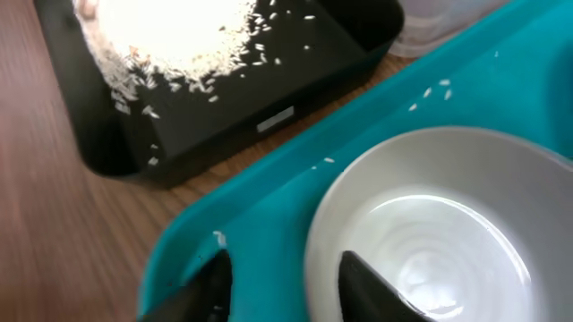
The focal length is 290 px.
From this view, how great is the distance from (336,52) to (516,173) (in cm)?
12.9

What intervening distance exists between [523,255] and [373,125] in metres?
0.10

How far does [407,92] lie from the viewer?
17.8 cm

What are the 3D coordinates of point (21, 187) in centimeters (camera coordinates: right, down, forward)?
(-16.7, 1.8, 18.3)

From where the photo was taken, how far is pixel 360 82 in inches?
7.08

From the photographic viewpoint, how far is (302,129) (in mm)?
179

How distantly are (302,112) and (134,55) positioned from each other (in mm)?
136

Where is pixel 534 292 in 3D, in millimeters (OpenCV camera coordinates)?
(113, 60, 130)

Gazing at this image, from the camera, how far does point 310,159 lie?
0.17m

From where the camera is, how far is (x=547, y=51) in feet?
0.62

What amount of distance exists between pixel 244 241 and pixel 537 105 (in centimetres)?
19.1

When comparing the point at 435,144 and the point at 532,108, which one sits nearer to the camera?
the point at 435,144

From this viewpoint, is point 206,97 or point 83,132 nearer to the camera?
point 83,132

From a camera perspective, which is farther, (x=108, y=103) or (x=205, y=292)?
(x=108, y=103)

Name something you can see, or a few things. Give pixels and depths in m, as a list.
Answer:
- white bowl (430, 223): 0.147 m

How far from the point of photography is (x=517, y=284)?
0.13 metres

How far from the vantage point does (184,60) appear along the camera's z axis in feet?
0.68

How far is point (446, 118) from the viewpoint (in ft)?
0.57
